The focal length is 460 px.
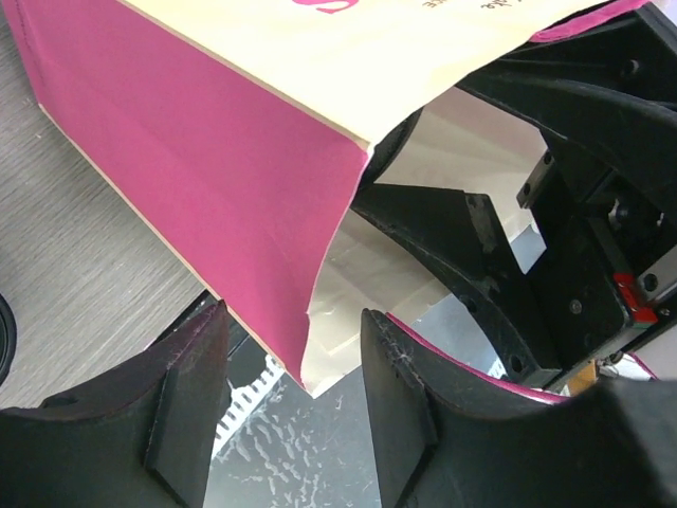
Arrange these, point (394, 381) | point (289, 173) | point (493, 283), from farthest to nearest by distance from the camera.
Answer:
point (493, 283) → point (289, 173) → point (394, 381)

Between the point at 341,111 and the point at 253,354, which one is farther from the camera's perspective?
the point at 253,354

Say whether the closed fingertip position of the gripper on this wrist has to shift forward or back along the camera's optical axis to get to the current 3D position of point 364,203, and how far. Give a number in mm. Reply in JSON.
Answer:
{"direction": "forward", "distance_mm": 76}

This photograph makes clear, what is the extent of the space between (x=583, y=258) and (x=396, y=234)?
0.08 metres

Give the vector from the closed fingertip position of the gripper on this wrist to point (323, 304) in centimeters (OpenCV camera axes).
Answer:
(0.8, 0.5, 6.8)

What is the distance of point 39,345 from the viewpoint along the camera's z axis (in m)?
0.32

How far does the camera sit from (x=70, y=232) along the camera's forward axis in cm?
31.7

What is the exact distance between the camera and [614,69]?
0.16 metres

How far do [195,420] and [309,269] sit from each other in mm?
51

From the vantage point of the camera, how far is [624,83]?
15.4cm

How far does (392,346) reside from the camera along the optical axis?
0.343ft

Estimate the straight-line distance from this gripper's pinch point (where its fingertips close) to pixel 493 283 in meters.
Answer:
0.10

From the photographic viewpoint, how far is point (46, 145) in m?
0.30

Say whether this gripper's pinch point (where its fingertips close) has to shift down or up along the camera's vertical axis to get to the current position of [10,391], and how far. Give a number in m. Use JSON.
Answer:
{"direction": "down", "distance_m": 0.080}

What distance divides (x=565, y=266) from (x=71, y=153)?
1.032 ft

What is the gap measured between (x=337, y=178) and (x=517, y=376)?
0.14 metres

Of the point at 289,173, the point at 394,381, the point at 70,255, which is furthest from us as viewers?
the point at 70,255

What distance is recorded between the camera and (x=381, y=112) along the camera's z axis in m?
0.10

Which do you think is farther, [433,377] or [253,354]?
[253,354]

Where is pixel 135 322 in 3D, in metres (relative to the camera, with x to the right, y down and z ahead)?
(-0.166, 0.056, 0.361)

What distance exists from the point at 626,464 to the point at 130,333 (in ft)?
1.25

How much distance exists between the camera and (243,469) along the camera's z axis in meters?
0.46

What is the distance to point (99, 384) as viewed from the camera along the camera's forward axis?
0.256 feet

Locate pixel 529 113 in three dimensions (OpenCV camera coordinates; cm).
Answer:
(6.1, -4.5, 15.1)

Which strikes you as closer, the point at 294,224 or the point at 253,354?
the point at 294,224

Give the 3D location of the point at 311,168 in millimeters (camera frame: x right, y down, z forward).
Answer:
(-7, -21, 112)

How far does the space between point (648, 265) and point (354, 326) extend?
4.40 inches
